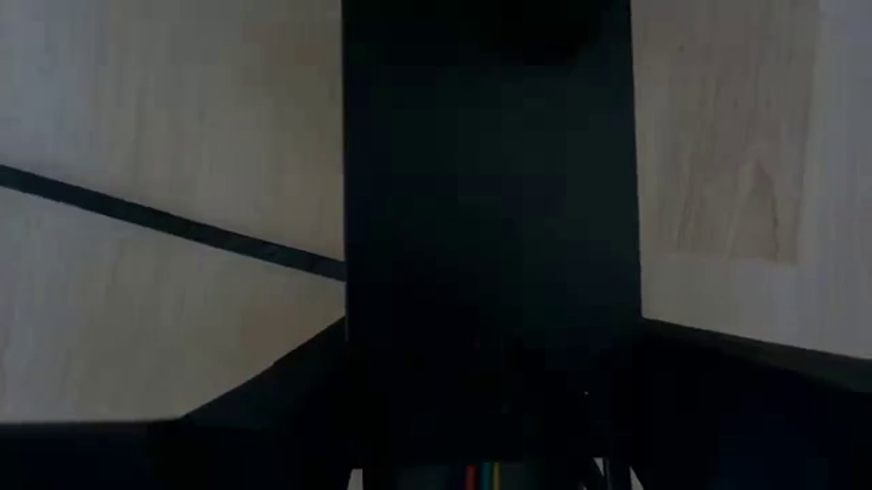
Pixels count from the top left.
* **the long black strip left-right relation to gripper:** left
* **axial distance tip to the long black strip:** 18 mm
